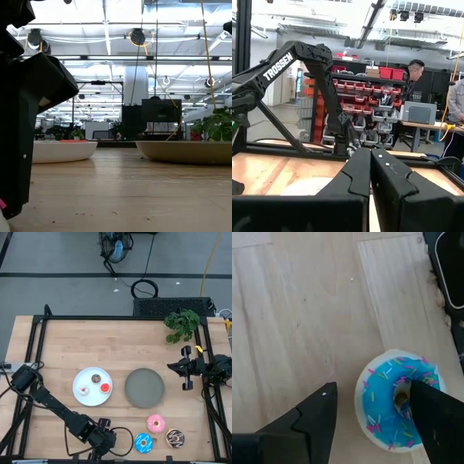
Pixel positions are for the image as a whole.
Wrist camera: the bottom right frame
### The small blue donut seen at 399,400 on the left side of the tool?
no

